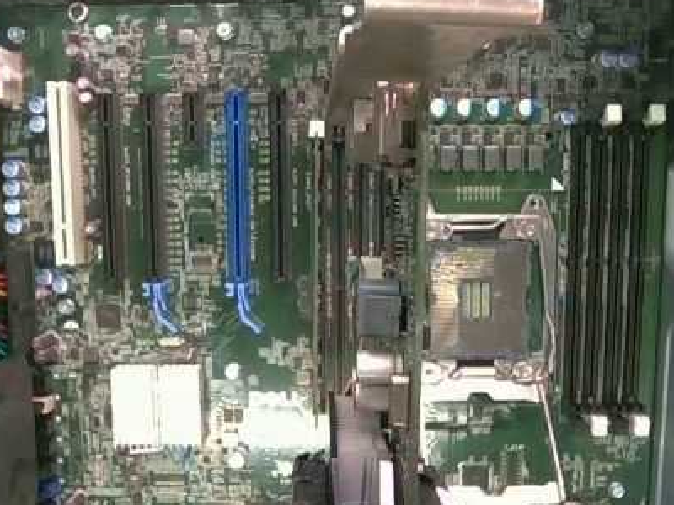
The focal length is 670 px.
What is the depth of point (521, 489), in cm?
28.9
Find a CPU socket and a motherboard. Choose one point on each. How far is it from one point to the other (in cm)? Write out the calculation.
CPU socket: pixel (482, 285), depth ~ 32.3 cm
Motherboard: pixel (199, 438), depth ~ 33.0 cm
Difference across the image ~ 15.9 cm
Depth difference = 33.0 - 32.3 = 0.7 cm
Distance = sqrt(difference across the image**2 + depth difference**2) = sqrt(15.9**2 + 0.7**2) = 15.9 cm
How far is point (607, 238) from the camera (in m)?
0.321
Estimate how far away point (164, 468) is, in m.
0.336
